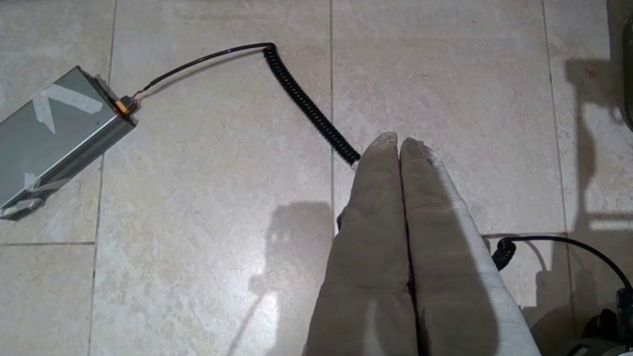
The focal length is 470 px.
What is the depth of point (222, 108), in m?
0.68
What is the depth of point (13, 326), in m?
0.63
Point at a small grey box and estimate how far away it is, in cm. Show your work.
Position in the image: (22, 161)
Edge pixels: (17, 111), (68, 179)
Size in the image = sqrt((68 - 17)**2 + (179 - 111)**2) = 85 px
Actual size ~ 11.0 cm
Distance from the camera = focal length * actual size / size in the image = 470 * 11.0 / 85 = 60.8 cm
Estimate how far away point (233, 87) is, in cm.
68.7
